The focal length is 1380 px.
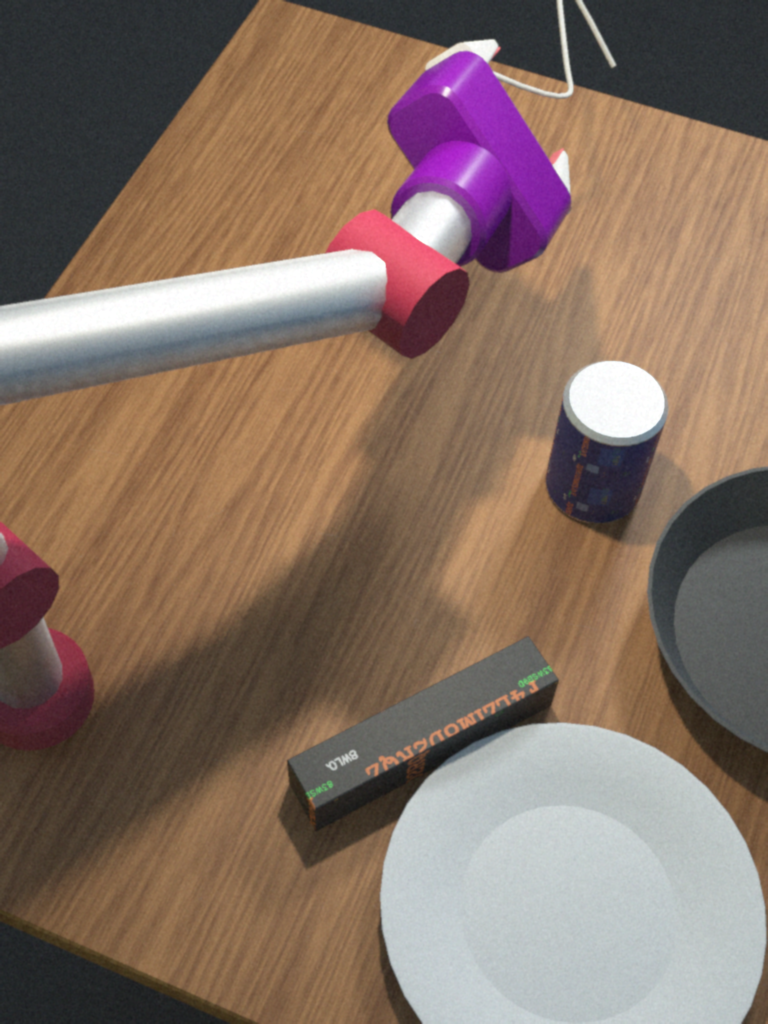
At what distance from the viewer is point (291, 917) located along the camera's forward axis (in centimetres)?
87.6

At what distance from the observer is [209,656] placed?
0.973m

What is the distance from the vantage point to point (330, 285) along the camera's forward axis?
0.751 m

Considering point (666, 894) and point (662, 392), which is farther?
point (662, 392)

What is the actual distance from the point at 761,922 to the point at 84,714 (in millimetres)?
460

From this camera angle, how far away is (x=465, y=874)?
890 mm

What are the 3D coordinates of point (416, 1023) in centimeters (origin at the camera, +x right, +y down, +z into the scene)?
(2.0, 31.3, 84.3)

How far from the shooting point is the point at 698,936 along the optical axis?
0.868 metres

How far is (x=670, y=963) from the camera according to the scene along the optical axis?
2.829 ft

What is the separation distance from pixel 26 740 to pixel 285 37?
0.751 m

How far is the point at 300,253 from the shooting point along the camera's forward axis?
46.47 inches

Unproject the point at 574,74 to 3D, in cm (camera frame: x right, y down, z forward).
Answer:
(33.8, -77.6, 244.6)

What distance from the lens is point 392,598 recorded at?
39.44 inches

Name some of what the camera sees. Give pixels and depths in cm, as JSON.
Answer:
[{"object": "box", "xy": [420, 732], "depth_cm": 90.0}]

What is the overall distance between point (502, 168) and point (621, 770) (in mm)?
400

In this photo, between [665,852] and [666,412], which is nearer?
[665,852]

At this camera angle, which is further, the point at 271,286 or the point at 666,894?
the point at 666,894

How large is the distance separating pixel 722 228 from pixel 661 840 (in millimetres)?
567
